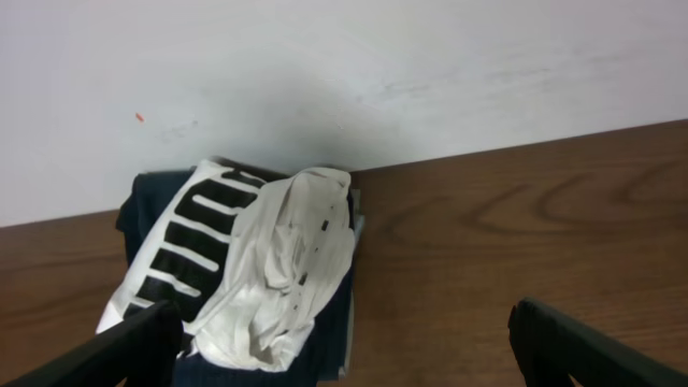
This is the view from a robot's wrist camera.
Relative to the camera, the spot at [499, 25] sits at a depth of 34 centimeters.
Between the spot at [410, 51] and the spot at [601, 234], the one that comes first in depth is the spot at [410, 51].
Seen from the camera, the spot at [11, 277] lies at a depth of 49 centimeters.
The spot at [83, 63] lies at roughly 32 centimeters from the camera.
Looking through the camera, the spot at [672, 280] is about 40 centimeters away.
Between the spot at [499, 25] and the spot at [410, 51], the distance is 9 centimeters.
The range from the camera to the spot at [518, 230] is 45 centimeters.
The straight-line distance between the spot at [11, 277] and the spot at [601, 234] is 80 centimeters.
